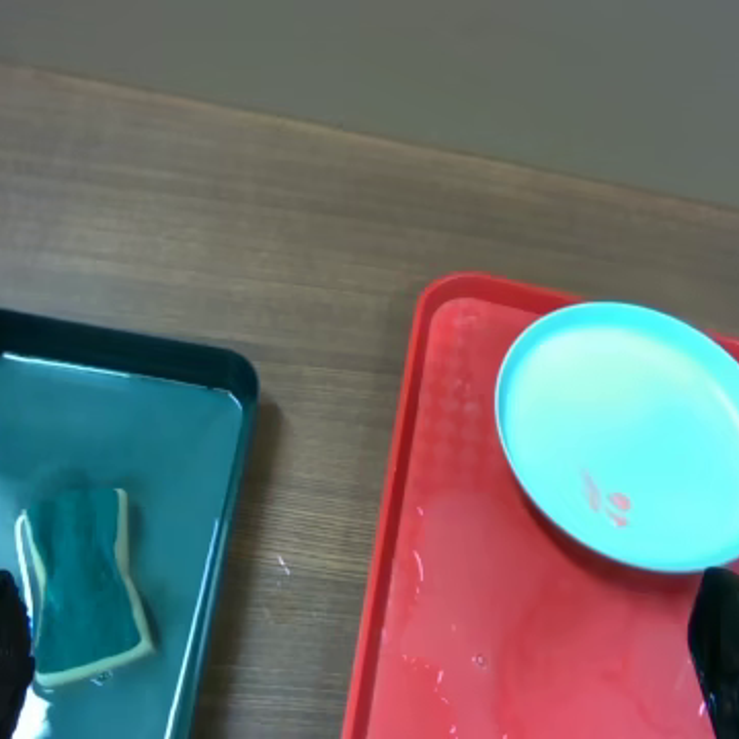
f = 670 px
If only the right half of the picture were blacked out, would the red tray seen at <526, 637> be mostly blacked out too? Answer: Yes.
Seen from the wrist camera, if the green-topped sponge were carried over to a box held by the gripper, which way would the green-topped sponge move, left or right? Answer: Right.
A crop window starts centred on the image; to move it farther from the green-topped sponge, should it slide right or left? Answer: Right.
